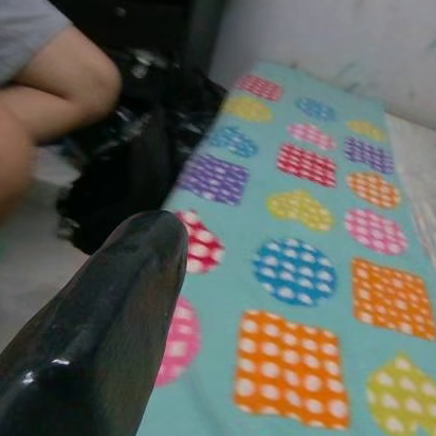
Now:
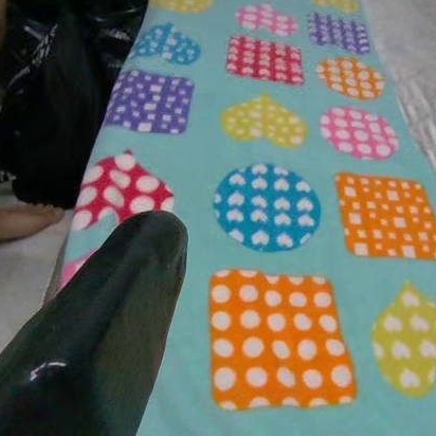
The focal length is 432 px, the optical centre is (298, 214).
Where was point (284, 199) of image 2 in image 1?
[308, 268]
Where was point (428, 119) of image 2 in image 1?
[435, 232]
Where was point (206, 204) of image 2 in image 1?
[247, 260]
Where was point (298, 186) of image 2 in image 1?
[321, 261]
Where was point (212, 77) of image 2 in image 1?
[264, 170]
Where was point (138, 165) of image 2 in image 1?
[199, 222]
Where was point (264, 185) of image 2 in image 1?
[294, 255]
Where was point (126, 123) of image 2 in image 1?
[195, 190]
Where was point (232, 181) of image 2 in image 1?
[269, 247]
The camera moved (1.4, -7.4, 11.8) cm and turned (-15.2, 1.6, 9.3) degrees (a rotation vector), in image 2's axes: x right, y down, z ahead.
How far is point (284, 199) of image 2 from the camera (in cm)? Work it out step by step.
Same point in image 1: (308, 268)
Lens distortion: small
Corrected for the turn = (308, 268) rotated by (15.2, -1.6, -9.3) degrees = (295, 152)
Disparity in y = 152 - 199 = -47 px
Pixels from centre = 152 - 214 = -62 px
Depth = (focal length · move down - pixels from centre · move ahead) / disparity = (432 · (-7.4) - (-62) · 11.8) / (-47) = (-3196.8 - (-731.6)) / (-47) = -2465.2 / (-47) = 52.5 cm
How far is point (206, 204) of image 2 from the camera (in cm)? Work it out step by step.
Same point in image 1: (247, 260)
Lens distortion: small
Corrected for the turn = (247, 260) rotated by (15.2, -1.6, -9.3) degrees = (233, 154)
Disparity in y = 154 - 204 = -50 px
Pixels from centre = 154 - 214 = -60 px
Depth = (focal length · move down - pixels from centre · move ahead) / disparity = (432 · (-7.4) - (-60) · 11.8) / (-50) = (-3196.8 - (-708)) / (-50) = -2488.8 / (-50) = 49.8 cm
